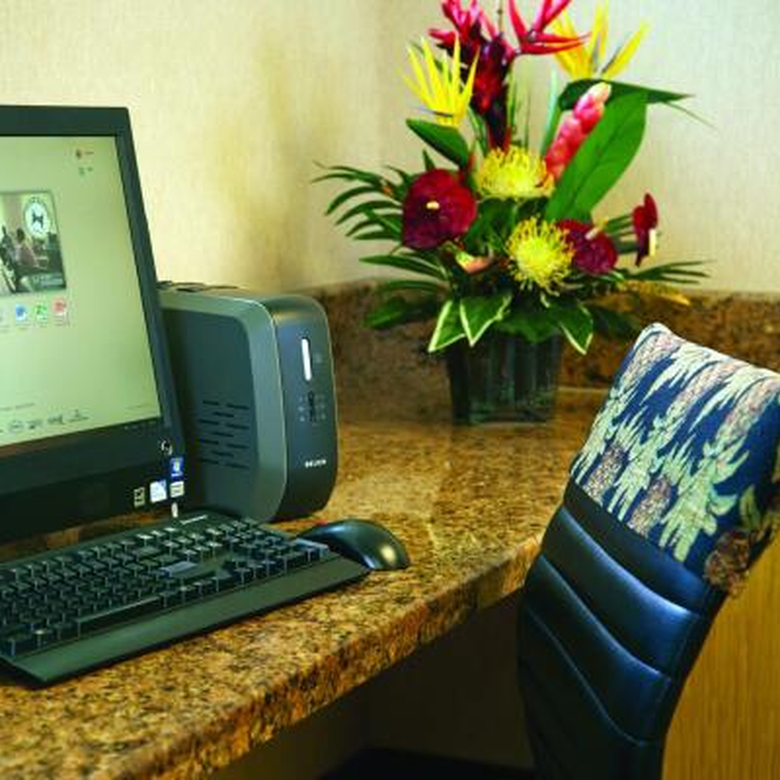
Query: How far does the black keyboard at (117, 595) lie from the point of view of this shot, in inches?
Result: ~75.7 in.
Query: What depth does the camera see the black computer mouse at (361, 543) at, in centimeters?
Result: ~210.4 cm.
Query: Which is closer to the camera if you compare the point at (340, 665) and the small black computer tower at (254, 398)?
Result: The point at (340, 665).
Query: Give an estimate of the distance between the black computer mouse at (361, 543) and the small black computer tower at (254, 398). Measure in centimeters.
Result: ~22.9 cm.
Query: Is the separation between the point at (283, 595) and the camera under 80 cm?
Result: No.
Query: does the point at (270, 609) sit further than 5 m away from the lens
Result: No.
